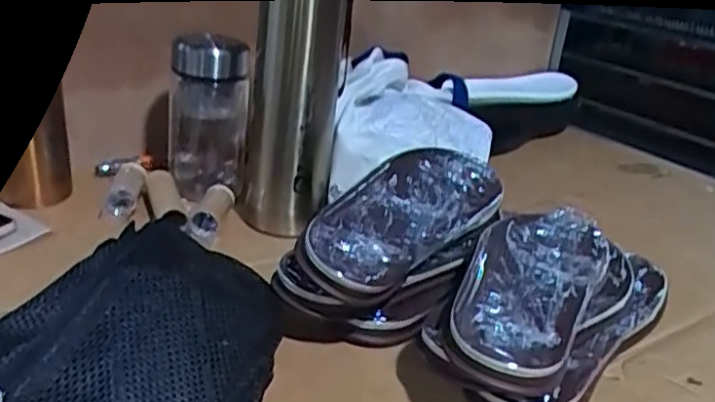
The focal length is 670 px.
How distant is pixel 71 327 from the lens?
0.36 meters

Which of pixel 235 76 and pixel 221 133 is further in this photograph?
pixel 221 133

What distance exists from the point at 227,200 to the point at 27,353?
34.4 centimetres

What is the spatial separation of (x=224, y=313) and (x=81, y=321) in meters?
0.09

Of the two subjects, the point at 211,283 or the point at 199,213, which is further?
the point at 199,213

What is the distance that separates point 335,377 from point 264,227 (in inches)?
8.83

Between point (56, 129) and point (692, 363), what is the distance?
0.59 metres

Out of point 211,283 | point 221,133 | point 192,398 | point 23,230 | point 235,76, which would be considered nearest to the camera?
point 192,398

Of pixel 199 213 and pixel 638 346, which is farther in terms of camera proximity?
pixel 199 213

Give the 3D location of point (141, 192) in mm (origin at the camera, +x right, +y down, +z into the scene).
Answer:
(-213, -8, 667)

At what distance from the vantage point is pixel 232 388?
0.38 meters

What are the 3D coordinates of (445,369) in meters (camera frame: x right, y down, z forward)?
(0.058, 0.110, 0.440)

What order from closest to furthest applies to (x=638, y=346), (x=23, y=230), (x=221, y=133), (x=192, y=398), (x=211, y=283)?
(x=192, y=398) → (x=211, y=283) → (x=638, y=346) → (x=23, y=230) → (x=221, y=133)

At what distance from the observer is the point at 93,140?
74.1cm

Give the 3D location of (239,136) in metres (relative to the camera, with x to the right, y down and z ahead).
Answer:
(-0.126, -0.069, 0.719)

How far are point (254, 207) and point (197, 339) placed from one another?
28.8 cm

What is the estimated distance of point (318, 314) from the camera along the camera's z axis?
482 millimetres

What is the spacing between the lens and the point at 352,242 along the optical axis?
0.49 metres

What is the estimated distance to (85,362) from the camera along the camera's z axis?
34.5cm

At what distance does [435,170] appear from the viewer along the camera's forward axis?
2.091ft

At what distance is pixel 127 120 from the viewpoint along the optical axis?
73.9 centimetres

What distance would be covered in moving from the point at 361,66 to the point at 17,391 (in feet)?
1.95

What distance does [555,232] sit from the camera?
599mm
